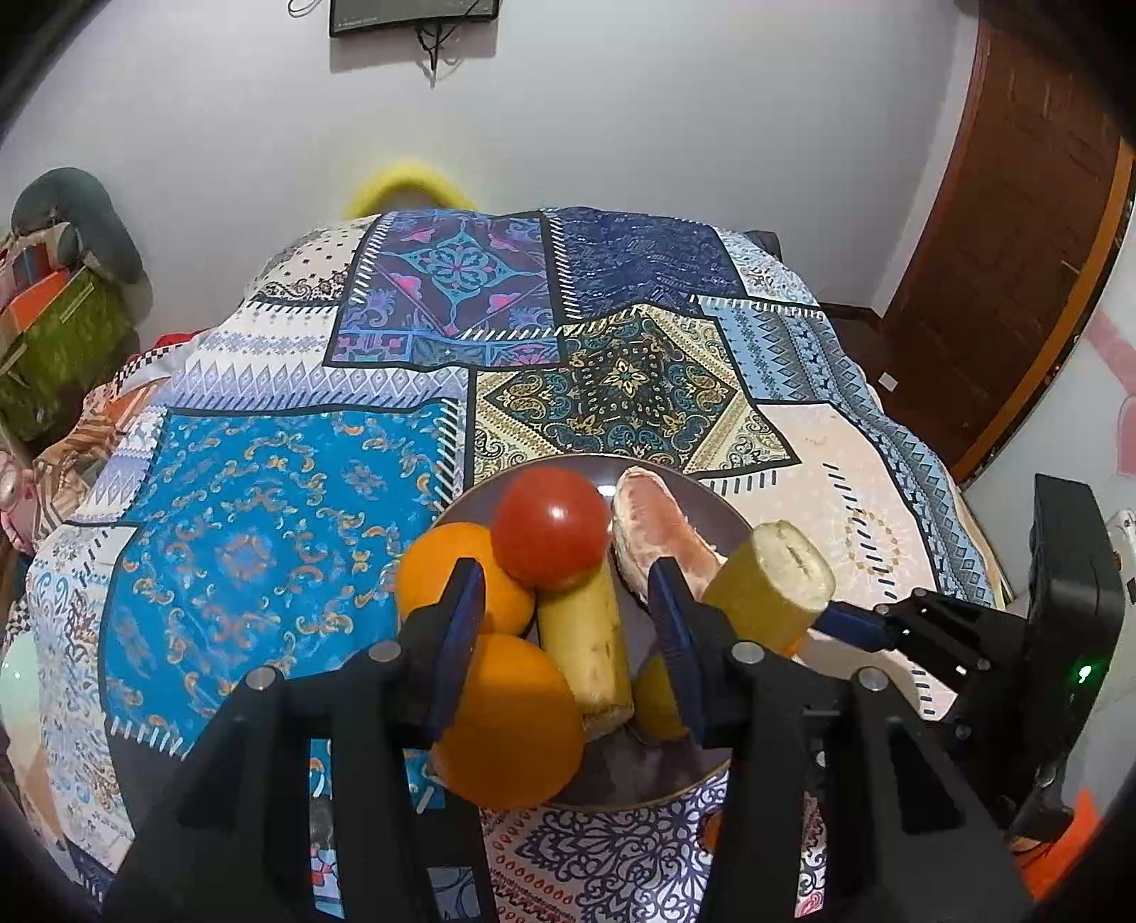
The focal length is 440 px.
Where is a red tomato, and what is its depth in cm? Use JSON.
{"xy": [550, 533], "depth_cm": 16.6}
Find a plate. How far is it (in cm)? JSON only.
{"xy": [625, 770], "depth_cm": 15.1}
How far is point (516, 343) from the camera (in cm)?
36.1
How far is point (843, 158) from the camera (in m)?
1.065
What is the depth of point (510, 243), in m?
0.429
